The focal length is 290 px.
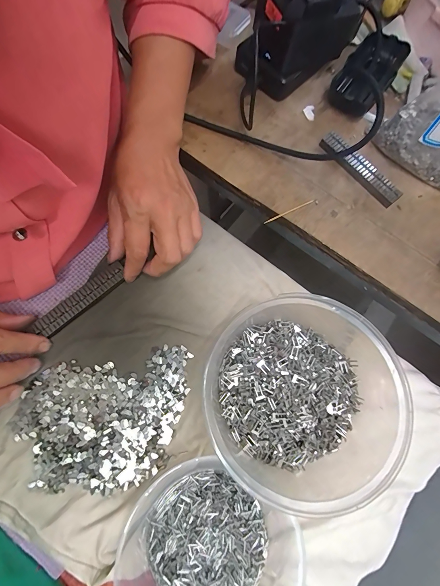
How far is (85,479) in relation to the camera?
22.8cm

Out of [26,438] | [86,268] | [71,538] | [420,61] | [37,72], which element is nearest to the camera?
[37,72]

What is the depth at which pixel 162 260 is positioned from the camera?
0.239 meters

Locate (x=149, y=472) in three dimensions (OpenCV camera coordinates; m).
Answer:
(-0.057, 0.146, 0.236)

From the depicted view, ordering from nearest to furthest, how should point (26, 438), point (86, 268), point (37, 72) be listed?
point (37, 72) → point (26, 438) → point (86, 268)

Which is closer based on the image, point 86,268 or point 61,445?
point 61,445

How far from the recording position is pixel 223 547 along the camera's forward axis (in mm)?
215

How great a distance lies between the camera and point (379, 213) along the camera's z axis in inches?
11.62

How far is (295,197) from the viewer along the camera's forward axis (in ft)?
0.953

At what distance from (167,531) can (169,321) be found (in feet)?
0.527

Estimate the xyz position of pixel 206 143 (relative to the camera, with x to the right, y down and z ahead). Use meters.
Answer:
(-0.014, -0.156, 0.304)

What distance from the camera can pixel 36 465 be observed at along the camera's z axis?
0.754 feet

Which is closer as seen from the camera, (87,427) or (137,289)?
(87,427)

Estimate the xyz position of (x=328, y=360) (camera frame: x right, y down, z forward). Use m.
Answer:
(0.088, 0.055, 0.237)

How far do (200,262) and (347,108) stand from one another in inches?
9.22

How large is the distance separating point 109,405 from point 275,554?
0.580 ft

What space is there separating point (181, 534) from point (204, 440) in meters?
0.064

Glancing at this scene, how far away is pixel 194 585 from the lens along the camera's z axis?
0.207 m

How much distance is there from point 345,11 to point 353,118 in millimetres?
91

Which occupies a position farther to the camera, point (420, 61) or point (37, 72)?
point (420, 61)

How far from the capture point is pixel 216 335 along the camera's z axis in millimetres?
271

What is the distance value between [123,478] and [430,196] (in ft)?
1.292

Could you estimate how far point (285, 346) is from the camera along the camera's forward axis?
22.9 cm
